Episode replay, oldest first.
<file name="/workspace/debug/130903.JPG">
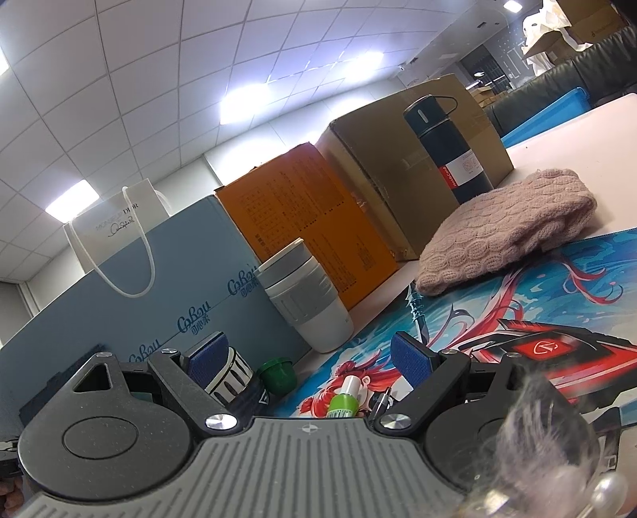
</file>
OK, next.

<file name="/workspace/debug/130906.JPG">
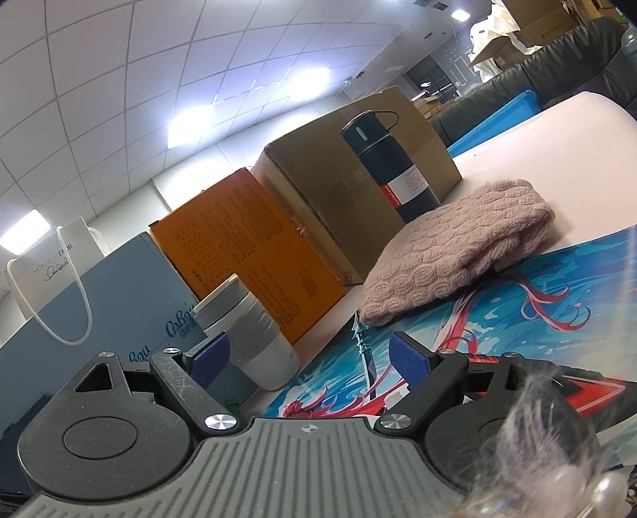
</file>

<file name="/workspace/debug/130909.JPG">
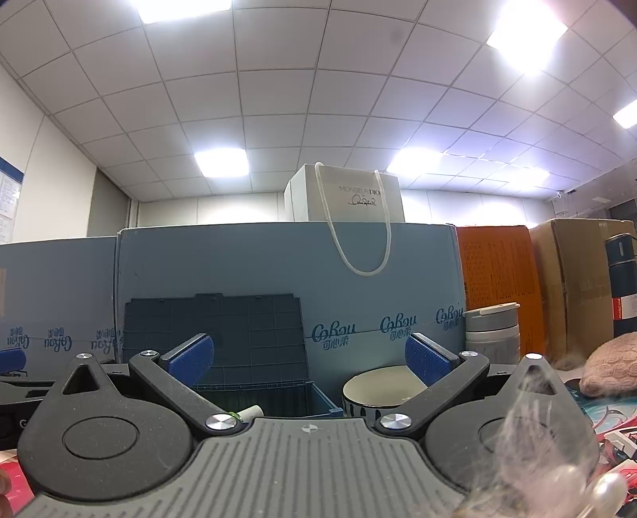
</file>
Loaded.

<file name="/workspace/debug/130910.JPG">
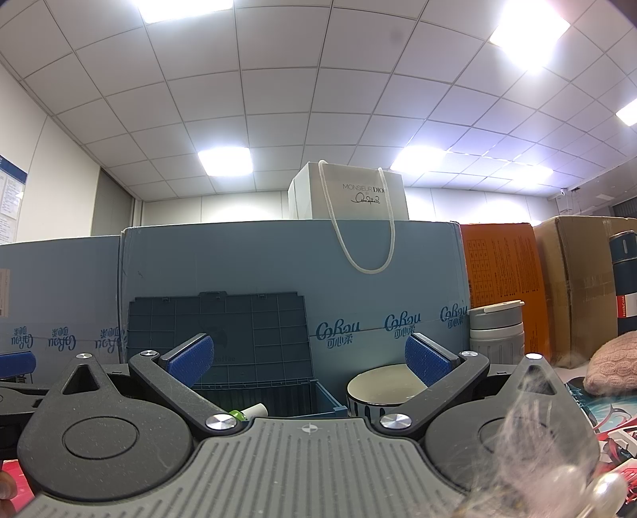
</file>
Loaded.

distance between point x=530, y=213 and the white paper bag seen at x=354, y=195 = 571 centimeters
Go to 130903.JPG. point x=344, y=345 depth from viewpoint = 37 centimeters
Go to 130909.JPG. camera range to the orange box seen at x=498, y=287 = 42 centimeters
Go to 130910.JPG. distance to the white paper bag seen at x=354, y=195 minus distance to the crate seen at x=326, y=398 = 16 centimeters
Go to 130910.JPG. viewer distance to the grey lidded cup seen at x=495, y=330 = 31 centimeters
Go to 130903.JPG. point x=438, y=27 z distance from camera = 356 centimeters
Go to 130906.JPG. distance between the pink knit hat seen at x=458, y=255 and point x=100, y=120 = 280 centimeters
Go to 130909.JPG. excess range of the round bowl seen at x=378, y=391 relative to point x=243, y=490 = 26 centimeters
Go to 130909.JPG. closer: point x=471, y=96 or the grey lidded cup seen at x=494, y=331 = The grey lidded cup seen at x=494, y=331
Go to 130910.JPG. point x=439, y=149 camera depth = 316 centimeters
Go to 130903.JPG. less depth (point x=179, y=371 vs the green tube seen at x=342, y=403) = Point x=179, y=371
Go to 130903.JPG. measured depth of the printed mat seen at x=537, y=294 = 19 centimeters
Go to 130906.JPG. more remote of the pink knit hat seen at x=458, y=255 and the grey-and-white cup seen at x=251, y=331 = The grey-and-white cup
